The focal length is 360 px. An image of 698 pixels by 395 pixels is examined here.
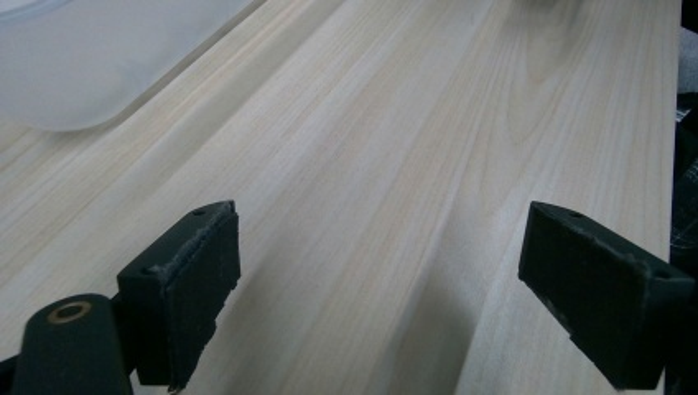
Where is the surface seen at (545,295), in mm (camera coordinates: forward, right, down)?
(87, 48, 24)

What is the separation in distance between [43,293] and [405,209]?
0.380ft

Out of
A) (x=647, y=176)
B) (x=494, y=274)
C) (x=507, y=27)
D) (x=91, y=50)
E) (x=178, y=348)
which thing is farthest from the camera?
(x=507, y=27)

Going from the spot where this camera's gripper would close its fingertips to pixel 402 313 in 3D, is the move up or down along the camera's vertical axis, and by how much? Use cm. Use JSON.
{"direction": "down", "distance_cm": 3.1}

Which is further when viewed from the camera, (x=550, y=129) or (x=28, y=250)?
(x=550, y=129)

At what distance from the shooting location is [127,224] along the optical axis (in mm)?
115

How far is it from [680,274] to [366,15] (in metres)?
0.167

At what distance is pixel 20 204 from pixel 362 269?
0.369 ft

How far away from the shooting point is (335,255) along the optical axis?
120mm

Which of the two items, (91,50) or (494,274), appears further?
(494,274)

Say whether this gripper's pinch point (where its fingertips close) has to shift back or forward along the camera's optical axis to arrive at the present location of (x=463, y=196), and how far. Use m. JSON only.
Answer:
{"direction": "forward", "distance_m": 0.026}

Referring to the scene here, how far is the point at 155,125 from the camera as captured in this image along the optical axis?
13.4 centimetres

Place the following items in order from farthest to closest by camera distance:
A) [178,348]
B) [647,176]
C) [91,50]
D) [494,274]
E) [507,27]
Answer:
[507,27] → [647,176] → [494,274] → [91,50] → [178,348]

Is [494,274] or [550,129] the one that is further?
[550,129]

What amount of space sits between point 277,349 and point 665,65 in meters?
0.248

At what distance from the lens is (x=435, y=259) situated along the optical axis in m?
0.124

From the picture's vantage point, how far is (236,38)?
16.1 centimetres

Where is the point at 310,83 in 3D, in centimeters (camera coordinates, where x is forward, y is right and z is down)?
(15.5, -1.6, -4.9)

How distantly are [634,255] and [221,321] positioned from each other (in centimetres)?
10.3

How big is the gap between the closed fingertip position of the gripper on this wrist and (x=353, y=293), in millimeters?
26

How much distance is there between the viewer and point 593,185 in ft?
0.491

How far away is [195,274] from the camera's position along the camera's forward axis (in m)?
0.067

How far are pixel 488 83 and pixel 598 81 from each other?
0.063 metres

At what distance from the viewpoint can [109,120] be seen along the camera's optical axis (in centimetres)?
13.2

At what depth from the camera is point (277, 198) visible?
4.99 inches

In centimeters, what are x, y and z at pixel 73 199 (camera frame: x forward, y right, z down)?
(11.7, -9.0, 0.1)

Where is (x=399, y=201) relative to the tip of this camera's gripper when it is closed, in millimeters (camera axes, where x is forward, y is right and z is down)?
(21, 9, -5)
